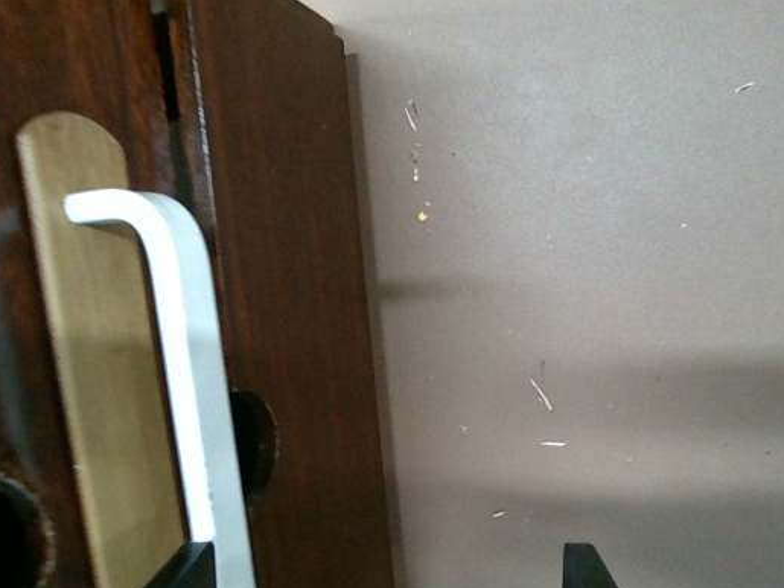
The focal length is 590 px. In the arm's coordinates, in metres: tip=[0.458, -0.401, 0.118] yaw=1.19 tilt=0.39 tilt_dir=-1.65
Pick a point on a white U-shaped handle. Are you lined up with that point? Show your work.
White U-shaped handle: at (194, 373)
Spot straight below the gripper: (503, 413)
Gap right in the image ≈ -0.041 m
Gap up in the image ≈ 0.056 m
Image right, in the arm's axes = (cos(yaw), sin(yaw)) = (cos(1.19), sin(1.19)) = (0.372, 0.928)
Image up, in the arm's axes = (-sin(yaw), cos(yaw)) = (-0.928, 0.372)
Move = gap right × image right + gap up × image up = -0.041 × (0.372, 0.928) + 0.056 × (-0.928, 0.372) = (-0.067, -0.017) m
Goal = tip + move = (0.458, -0.401) + (-0.067, -0.017) = (0.391, -0.418) m
Distance to move = √((-0.067)² + (-0.017)²) = 0.069 m
Lined up (within 0.02 m)? 0.069 ≥ 0.02, so no
